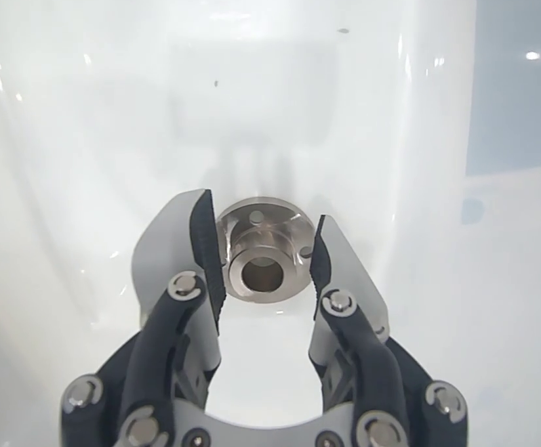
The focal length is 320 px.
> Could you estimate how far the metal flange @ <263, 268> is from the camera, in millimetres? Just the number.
137
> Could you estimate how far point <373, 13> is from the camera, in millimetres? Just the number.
119
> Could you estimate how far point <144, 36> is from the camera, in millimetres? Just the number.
121
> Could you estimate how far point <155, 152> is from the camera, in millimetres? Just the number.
140
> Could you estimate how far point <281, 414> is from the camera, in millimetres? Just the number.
217
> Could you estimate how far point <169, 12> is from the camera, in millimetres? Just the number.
117
